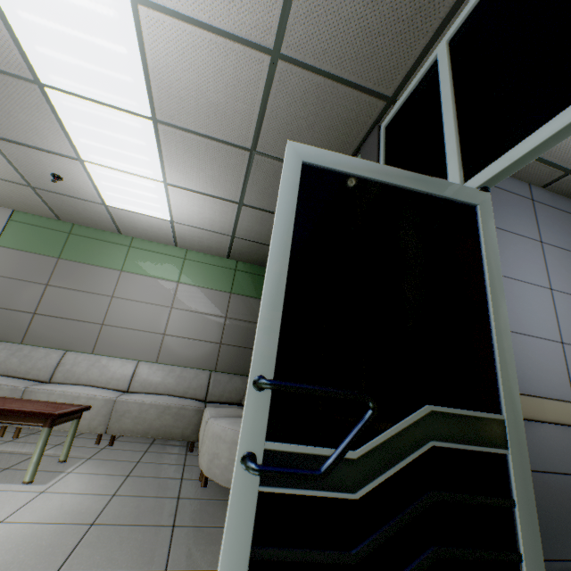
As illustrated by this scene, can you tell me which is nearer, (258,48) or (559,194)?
(258,48)

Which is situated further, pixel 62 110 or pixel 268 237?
pixel 268 237

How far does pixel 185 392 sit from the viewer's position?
462 centimetres

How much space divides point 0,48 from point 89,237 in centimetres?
327

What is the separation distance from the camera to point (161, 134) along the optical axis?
2.99 m

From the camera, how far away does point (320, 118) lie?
259 cm

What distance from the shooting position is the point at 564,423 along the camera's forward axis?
2100mm

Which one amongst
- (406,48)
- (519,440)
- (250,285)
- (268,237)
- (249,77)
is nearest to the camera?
(519,440)

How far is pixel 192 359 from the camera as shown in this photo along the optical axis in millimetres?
5059

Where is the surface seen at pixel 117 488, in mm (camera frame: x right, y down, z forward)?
(-1425, 1720, 2420)

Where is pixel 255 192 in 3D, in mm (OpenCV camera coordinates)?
(-387, -1206, 3693)

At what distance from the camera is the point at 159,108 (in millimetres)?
2703

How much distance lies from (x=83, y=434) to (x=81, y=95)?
4.31 meters

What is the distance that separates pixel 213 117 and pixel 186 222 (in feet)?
7.26

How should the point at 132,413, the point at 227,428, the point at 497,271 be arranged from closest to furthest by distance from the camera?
the point at 497,271, the point at 227,428, the point at 132,413

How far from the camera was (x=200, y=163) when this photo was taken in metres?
3.33

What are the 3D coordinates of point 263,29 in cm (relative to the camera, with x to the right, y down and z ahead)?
(-15, -179, 200)

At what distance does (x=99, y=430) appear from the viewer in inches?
145

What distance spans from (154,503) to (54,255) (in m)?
4.60

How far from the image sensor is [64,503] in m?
2.04

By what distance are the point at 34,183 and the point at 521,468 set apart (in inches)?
230

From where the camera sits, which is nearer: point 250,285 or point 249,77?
point 249,77

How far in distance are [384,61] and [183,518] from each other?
3.63m
